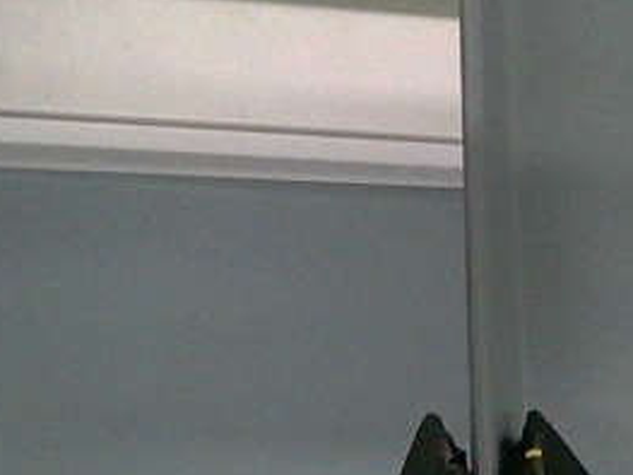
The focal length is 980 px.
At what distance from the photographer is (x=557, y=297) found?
0.116 m

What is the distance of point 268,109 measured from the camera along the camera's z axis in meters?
0.891

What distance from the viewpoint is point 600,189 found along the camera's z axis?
0.114 metres

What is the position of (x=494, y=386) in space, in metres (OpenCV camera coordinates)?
(0.018, 0.015, 0.096)

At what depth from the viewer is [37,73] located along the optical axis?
0.880 m

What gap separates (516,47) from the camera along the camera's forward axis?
131mm

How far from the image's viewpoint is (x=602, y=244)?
0.370ft

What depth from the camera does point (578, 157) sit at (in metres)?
0.118

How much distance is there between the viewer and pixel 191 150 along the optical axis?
0.879 m

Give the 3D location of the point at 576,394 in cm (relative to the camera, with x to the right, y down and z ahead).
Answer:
(3.1, 1.9, 11.3)

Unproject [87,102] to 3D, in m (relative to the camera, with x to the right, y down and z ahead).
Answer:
(-0.201, -0.120, 0.876)

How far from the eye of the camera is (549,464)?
0.281 feet
